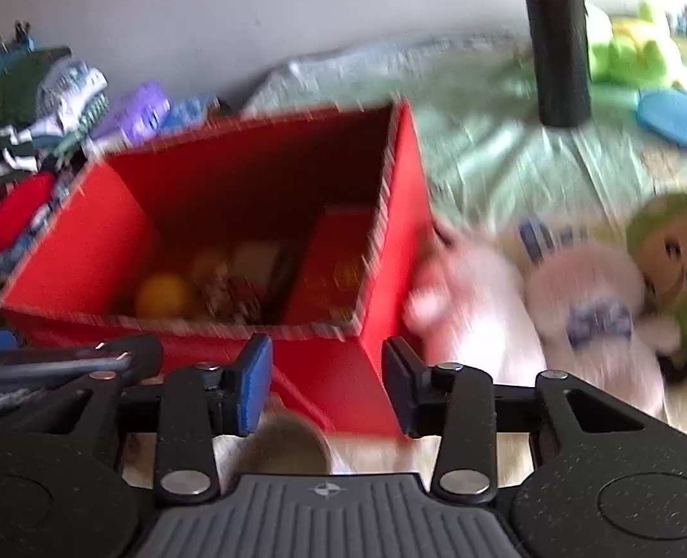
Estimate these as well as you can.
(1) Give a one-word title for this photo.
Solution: Clutter
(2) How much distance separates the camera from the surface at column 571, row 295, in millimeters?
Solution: I'd say 258 millimeters.
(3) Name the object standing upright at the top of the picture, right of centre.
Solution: It is a tall, dark cylinder that looks like a flask or bottle.
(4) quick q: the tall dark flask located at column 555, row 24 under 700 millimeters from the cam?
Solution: yes
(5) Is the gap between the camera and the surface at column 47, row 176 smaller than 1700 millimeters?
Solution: yes
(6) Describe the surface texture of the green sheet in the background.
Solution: It looks wrinkled and creased, with a slight sheen.
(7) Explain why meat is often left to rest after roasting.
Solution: Resting lets the juices settle back into the meat so fewer run out when it is cut.
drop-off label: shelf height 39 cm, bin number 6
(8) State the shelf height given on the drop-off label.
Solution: 39 cm
